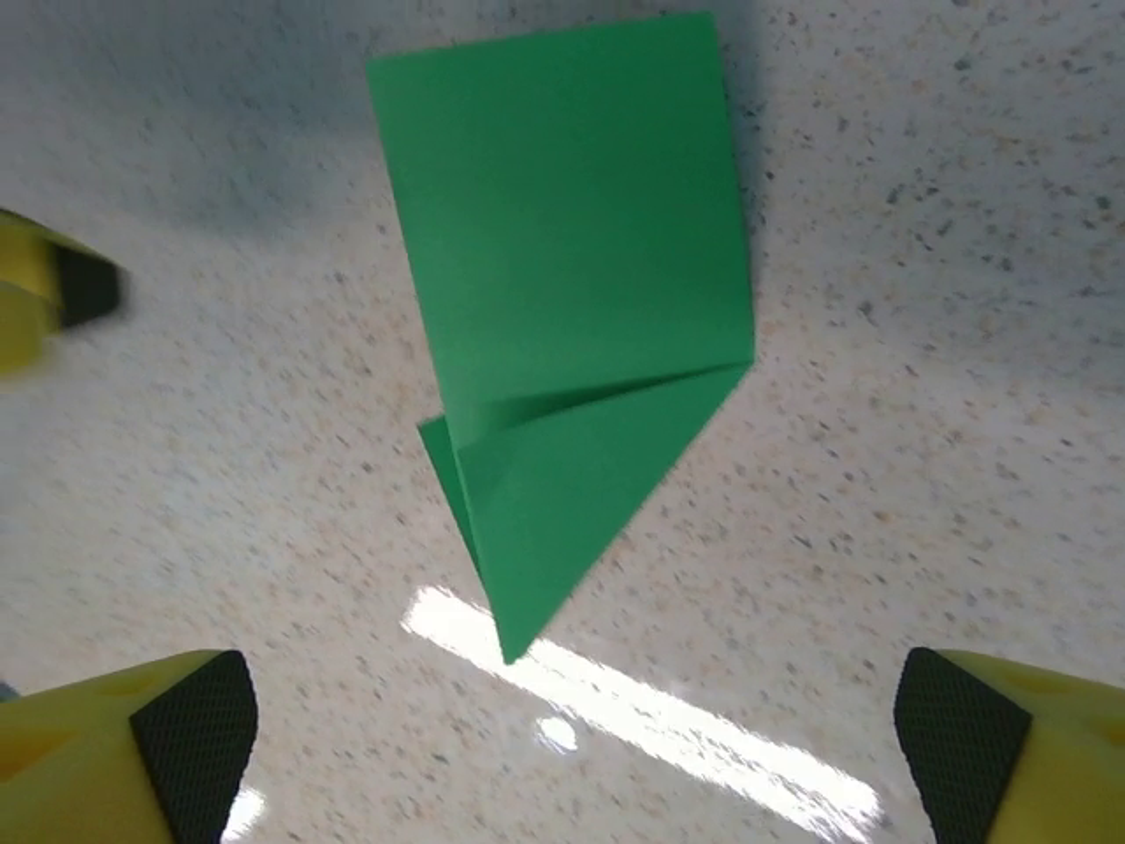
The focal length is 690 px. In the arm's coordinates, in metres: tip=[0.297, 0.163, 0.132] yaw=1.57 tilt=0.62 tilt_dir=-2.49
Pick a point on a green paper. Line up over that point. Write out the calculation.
Green paper: at (559, 162)
Spot straight below the gripper: (741, 550)
Offset right in the image: about -0.039 m
Offset up in the image: about 0.109 m
Image right, in the arm's axes = (cos(yaw), sin(yaw)) = (cos(1.57), sin(1.57)) = (0.001, 1.000)
Image up, in the arm's axes = (-sin(yaw), cos(yaw)) = (-1.000, 0.001)
Move = offset right * image right + offset up * image up = -0.039 * (0.001, 1.000) + 0.109 * (-1.000, 0.001) = (-0.109, -0.039) m
Target = tip + move = (0.297, 0.163) + (-0.109, -0.039) = (0.188, 0.124) m
Length of the move = sqrt((-0.109)^2 + (-0.039)^2) = 0.116 m
Lined up to begin with (within 0.02 m)? 0.116 >= 0.02, so no
